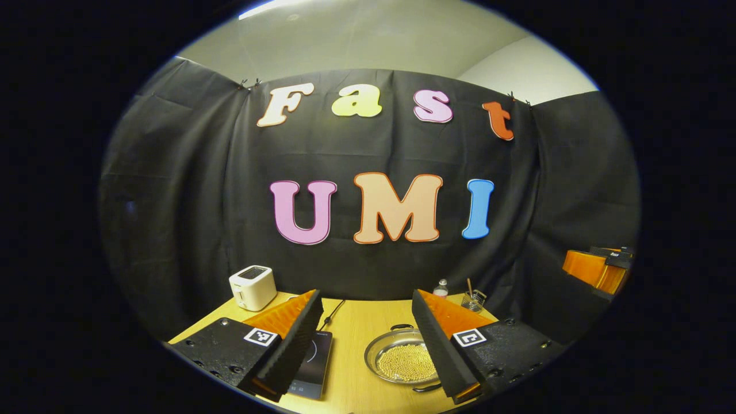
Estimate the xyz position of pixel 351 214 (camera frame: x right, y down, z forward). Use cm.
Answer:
(-7.0, 1.9, 72.6)

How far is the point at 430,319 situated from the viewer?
0.289 feet

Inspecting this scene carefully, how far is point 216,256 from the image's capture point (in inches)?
25.75

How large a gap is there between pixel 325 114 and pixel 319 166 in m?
0.286

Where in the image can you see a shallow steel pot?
[402, 359]

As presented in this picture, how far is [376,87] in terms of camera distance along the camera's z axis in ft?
2.292

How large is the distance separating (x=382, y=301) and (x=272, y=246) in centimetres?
57.7

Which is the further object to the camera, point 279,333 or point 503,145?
point 503,145

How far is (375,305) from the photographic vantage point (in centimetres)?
70.6

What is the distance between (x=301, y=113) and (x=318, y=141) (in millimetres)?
215

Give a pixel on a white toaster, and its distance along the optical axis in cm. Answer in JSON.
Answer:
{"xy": [253, 287], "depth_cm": 54.1}

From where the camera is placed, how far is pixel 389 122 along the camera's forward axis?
27.52 inches

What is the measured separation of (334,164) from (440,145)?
459mm

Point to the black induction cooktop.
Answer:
(313, 362)

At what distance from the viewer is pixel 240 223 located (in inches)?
28.98

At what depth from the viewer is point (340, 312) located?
634 mm

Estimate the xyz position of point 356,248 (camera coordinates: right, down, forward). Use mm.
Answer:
(-51, 176, 731)

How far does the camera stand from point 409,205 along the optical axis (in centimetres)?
70.3

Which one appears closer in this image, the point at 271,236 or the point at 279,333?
the point at 279,333
